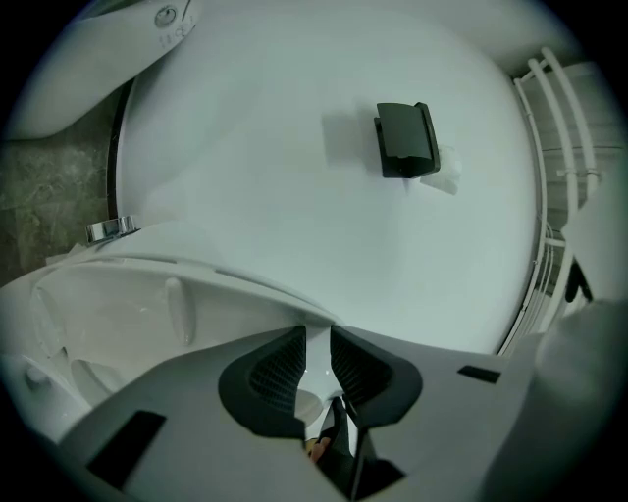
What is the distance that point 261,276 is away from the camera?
382 mm

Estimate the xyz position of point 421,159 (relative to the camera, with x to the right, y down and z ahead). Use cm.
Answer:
(24.0, -22.0, 26.7)

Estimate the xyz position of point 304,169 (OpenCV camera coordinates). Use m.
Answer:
(-0.031, -0.206, 0.330)

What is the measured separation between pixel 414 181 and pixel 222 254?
1.874 ft

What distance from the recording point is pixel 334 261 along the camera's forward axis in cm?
39.3

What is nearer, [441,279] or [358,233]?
[358,233]

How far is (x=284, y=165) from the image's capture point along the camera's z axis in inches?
12.70

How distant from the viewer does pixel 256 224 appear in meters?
0.350

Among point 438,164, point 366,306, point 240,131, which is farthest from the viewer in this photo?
point 366,306

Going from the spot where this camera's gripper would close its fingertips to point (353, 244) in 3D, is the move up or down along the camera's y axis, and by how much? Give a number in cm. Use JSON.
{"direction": "up", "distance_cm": 7.8}

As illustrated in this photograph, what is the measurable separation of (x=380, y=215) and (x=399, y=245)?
0.363 ft

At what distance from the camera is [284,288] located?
39.7 cm

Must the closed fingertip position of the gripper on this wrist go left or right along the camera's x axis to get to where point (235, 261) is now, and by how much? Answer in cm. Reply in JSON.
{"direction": "left", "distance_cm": 22.8}

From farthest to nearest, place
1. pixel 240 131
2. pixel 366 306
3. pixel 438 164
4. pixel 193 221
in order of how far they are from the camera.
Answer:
1. pixel 366 306
2. pixel 193 221
3. pixel 240 131
4. pixel 438 164

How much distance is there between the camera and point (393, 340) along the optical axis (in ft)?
1.627

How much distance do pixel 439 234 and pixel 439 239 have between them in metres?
0.017

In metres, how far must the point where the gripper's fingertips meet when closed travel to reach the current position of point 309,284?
0.297

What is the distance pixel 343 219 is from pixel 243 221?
253mm

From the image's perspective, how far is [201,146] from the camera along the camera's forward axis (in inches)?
11.10

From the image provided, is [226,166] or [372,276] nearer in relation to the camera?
[226,166]

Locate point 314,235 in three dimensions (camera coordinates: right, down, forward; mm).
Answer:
(-8, -46, 372)

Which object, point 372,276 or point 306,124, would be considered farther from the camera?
point 372,276

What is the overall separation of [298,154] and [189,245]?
0.382 metres

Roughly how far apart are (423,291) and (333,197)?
446 millimetres

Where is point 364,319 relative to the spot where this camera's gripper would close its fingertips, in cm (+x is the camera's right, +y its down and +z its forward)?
(14.6, 16.1, 34.4)

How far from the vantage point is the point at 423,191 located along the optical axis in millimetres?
365

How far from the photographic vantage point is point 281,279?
39.2 cm
